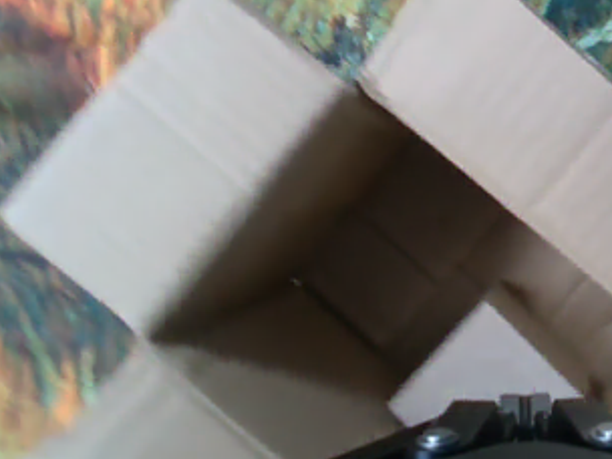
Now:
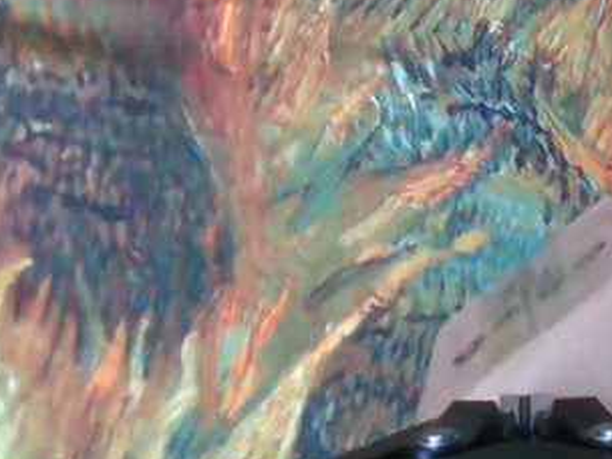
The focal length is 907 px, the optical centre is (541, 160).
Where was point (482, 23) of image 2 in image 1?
[338, 19]
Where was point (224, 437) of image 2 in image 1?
hidden
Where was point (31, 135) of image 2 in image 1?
out of view
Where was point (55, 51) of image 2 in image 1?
out of view
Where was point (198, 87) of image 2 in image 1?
hidden
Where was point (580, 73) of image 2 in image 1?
hidden
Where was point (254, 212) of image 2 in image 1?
hidden
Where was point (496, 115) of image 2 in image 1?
hidden
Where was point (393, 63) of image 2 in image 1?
hidden
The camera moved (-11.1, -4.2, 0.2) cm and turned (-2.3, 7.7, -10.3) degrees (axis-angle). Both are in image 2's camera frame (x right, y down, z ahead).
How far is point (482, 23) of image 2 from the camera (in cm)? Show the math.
Match in image 1: (338, 19)
Lens distortion: small
With the camera's turn undone = (338, 19) rotated by (2.3, -7.7, 10.3) degrees = (237, -72)
Shift in x = 237 - 482 = -245 px
Pixels from centre = 237 - 541 = -304 px
Depth = (focal length * move right - pixels from centre * move ahead) / shift = (907 * (-11.1) - (-304) * 0.2) / (-245) = (-10067.7 - (-60.8)) / (-245) = -10006.9 / (-245) = 40.8 cm
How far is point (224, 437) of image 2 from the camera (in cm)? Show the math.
Match in image 1: hidden, so can't triangulate
Depth: about 40.4 cm
